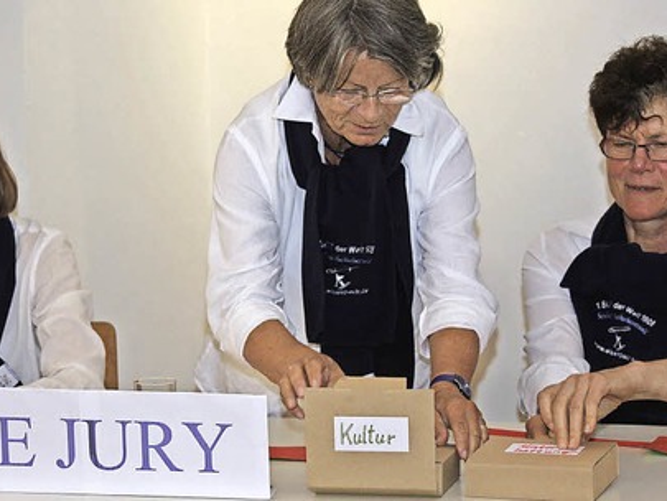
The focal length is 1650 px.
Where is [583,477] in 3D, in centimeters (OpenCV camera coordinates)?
(34, 31, 227)

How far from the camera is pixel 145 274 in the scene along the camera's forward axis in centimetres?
447

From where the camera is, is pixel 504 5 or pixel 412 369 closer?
pixel 412 369

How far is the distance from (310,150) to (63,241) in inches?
26.2

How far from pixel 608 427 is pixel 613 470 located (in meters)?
0.42

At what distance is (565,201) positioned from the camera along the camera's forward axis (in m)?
4.10

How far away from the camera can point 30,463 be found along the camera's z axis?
2.38m

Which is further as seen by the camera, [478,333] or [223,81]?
[223,81]

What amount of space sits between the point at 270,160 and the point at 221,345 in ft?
1.09

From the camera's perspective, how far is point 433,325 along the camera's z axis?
2840 millimetres

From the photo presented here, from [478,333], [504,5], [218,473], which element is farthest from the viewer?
[504,5]

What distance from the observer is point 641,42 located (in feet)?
10.3

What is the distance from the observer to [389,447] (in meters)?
2.31

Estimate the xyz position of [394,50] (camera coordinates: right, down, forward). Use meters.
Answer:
(0.10, -0.32, 2.63)

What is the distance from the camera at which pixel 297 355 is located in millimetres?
2640

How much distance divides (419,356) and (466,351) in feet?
1.09

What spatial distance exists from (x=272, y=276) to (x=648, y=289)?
70cm

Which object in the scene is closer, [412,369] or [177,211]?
[412,369]

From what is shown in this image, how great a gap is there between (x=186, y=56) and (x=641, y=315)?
6.12 feet

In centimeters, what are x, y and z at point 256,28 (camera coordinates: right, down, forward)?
(-21, -60, 444)

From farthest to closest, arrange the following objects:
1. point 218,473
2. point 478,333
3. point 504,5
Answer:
1. point 504,5
2. point 478,333
3. point 218,473

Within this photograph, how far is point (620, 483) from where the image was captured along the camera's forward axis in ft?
7.83

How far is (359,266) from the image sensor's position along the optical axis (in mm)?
2964
